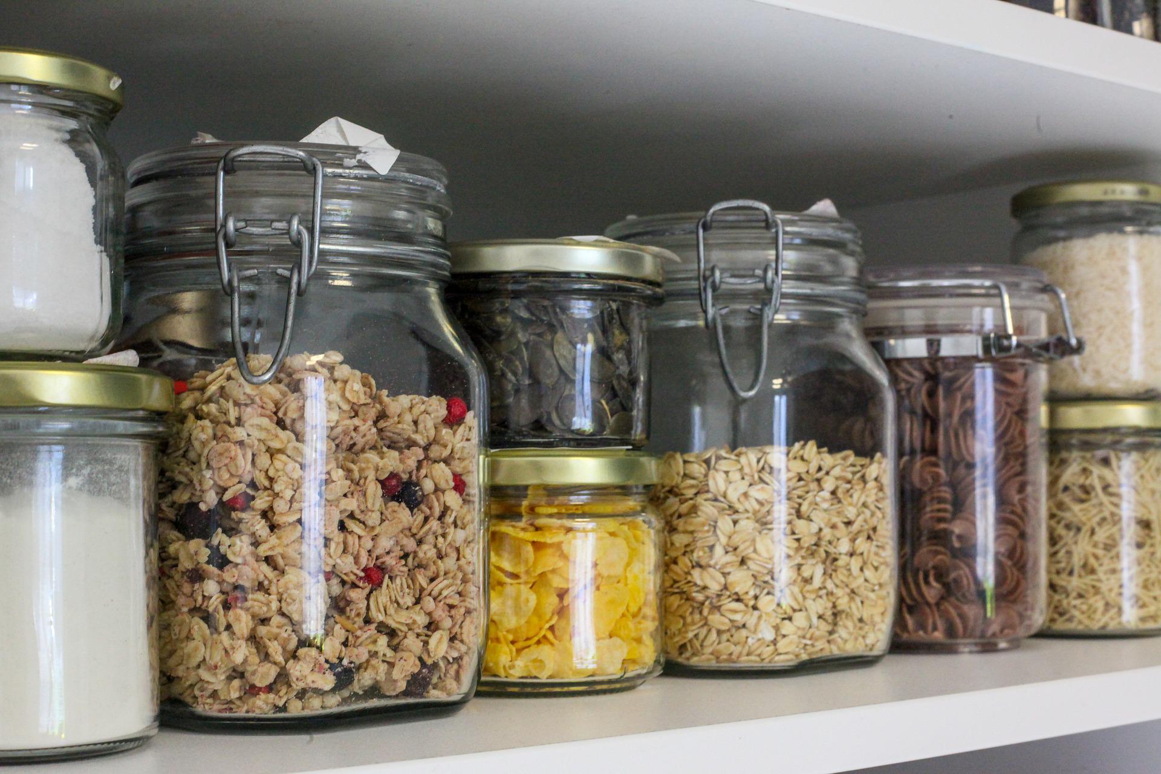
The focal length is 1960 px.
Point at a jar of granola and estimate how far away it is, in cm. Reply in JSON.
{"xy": [309, 435], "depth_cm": 66.3}
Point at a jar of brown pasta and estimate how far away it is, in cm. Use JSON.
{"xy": [969, 447], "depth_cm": 87.2}
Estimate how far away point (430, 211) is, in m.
0.723
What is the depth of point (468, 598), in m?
0.699
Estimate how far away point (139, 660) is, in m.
0.635
